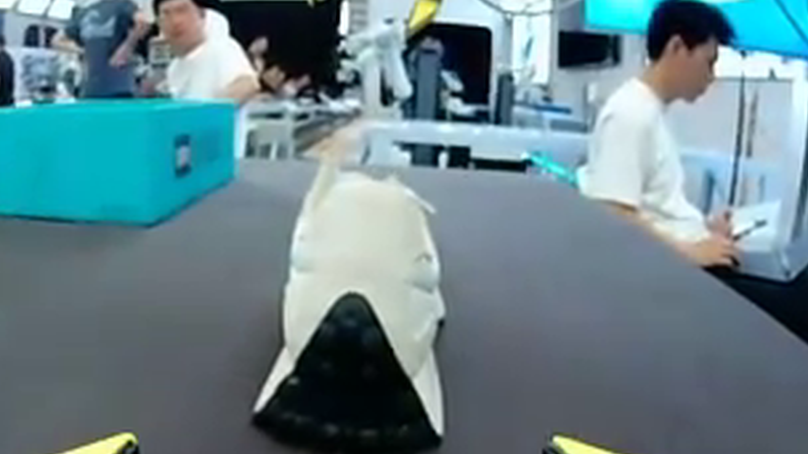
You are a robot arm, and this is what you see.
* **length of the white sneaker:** 127 millimeters.
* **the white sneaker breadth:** 76 millimeters.
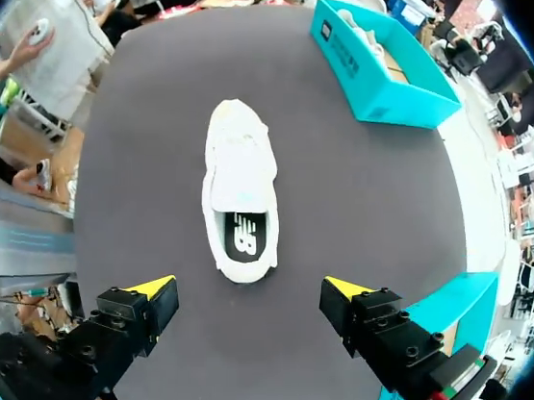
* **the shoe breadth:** 91 millimeters.
